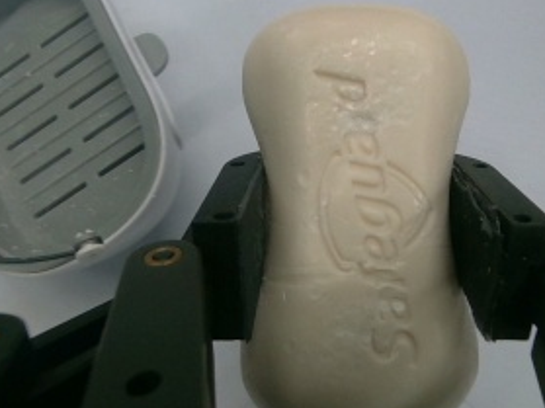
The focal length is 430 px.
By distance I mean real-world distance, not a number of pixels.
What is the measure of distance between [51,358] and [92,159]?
0.12 metres

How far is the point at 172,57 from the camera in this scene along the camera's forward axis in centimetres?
22.4

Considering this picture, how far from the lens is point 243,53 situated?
0.22 meters

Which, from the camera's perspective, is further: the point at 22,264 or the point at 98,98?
the point at 98,98

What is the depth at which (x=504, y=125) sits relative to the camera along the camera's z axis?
0.20m

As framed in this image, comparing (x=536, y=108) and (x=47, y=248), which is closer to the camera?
(x=47, y=248)

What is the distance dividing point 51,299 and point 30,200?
0.155 ft

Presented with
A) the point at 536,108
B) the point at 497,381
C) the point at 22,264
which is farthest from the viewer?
the point at 536,108

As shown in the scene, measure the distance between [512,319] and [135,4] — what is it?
0.776ft

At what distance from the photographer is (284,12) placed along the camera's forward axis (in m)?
0.23

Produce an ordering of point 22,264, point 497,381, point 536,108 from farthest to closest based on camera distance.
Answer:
1. point 536,108
2. point 497,381
3. point 22,264

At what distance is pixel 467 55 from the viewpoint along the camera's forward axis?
0.21 meters

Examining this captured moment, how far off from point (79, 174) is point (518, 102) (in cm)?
20.9

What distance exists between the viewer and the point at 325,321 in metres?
0.07

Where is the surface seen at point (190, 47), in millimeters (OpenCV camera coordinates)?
(-42, -81, 226)

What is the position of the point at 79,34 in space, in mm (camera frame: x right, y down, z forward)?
(-77, -69, 182)

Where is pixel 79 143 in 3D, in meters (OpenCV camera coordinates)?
(-0.075, -0.024, 0.177)

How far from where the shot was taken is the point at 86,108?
0.582 ft

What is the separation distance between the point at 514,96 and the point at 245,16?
150 millimetres

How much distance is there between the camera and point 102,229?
165 mm

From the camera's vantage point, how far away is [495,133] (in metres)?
0.20

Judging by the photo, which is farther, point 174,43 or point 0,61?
point 174,43

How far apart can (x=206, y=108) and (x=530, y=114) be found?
0.17 m
